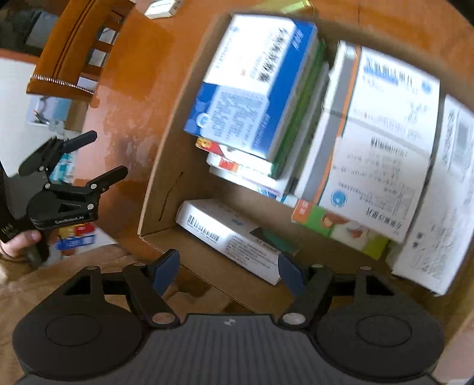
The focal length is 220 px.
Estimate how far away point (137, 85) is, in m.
0.292
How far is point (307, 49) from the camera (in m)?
0.110
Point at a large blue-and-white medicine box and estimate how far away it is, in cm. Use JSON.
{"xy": [252, 88], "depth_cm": 12.5}
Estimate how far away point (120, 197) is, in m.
0.318
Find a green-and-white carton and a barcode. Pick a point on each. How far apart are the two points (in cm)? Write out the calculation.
Green-and-white carton: pixel (340, 228), depth ≈ 15.2 cm
Barcode: pixel (203, 228), depth ≈ 19.4 cm
Difference across the image ≈ 10.8 cm
Depth difference = 19.4 - 15.2 = 4.2 cm
Distance = √(difference across the image² + depth difference²) = √(10.8² + 4.2²) = 11.6 cm
